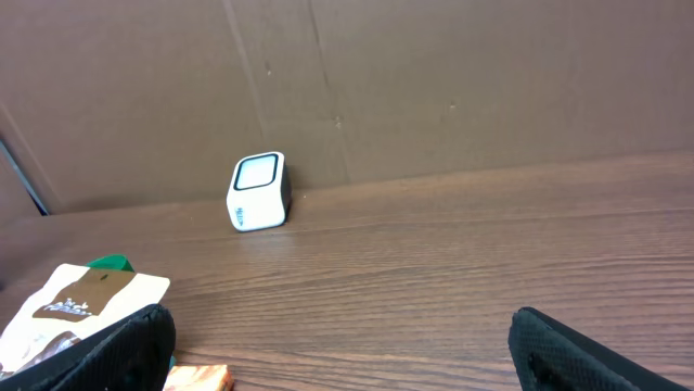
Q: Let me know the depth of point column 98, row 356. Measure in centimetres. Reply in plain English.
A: Along the camera's viewing axis, point column 98, row 356 is 6.7 cm out.
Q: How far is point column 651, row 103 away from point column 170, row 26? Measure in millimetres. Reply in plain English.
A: The straight-line distance between point column 651, row 103 and point column 170, row 26 is 769 mm.
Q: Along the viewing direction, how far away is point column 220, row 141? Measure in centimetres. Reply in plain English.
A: The distance from the camera to point column 220, row 141 is 69.2 cm.
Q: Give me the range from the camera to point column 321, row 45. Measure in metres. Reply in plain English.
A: The z-distance from the camera to point column 321, row 45 is 0.564 m.
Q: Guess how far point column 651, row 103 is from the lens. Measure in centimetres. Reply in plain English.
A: Relative to the camera, point column 651, row 103 sits at a depth of 50.2 cm.
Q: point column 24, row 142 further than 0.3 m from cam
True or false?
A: true
